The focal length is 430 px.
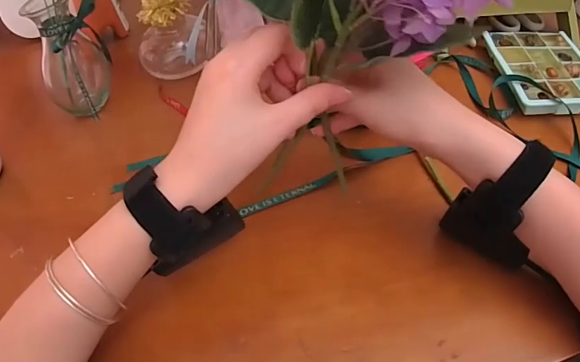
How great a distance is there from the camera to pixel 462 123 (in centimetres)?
23.4

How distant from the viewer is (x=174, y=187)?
22.3cm

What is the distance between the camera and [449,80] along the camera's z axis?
17.37 inches

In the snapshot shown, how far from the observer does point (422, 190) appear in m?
0.354

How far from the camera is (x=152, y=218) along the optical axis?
219 millimetres

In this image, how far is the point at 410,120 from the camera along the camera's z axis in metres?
0.241

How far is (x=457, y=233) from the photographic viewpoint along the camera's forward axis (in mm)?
300
